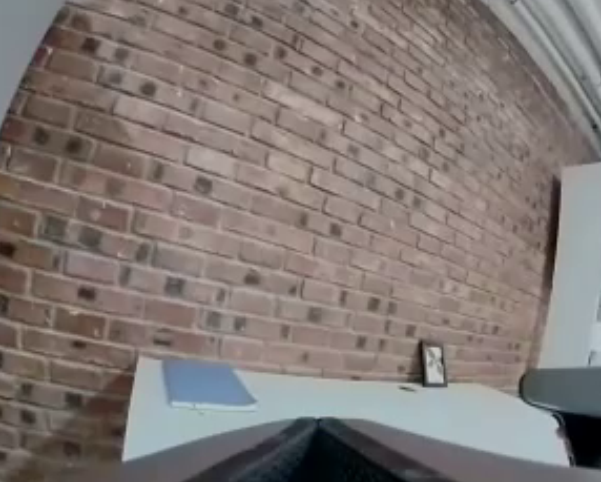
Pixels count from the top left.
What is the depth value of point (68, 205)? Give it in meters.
Approximately 0.584 m
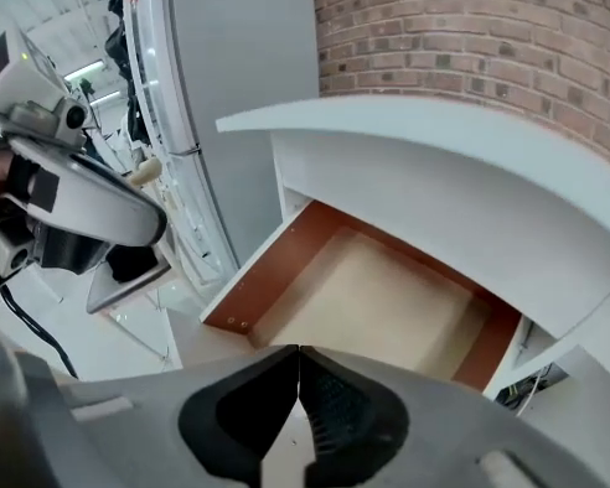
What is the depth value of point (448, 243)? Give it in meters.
Approximately 0.110 m
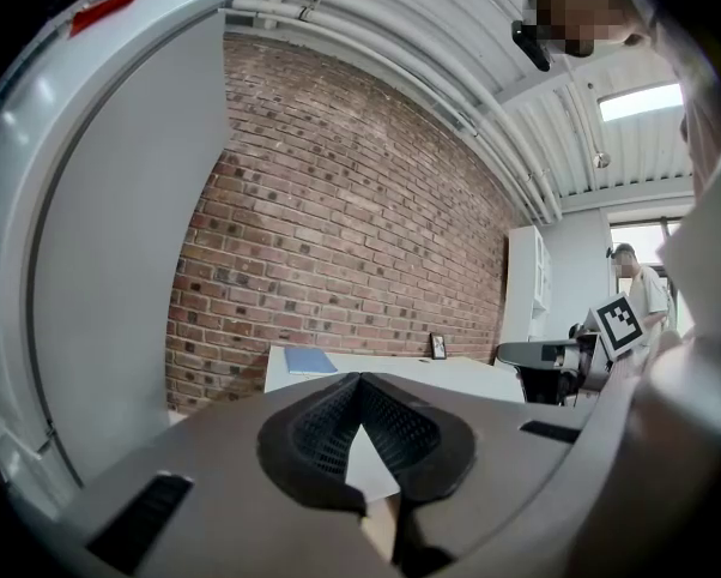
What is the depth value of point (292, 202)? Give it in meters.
Approximately 0.674 m
